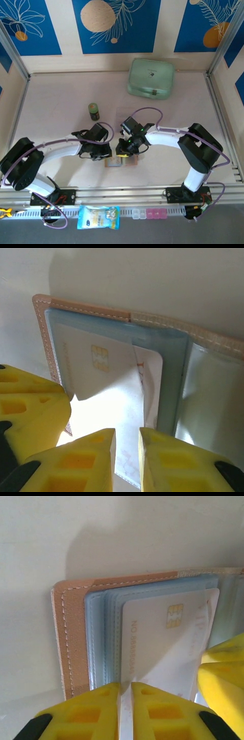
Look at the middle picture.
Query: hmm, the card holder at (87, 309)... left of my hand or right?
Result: left
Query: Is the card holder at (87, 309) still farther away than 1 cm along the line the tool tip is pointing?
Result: yes
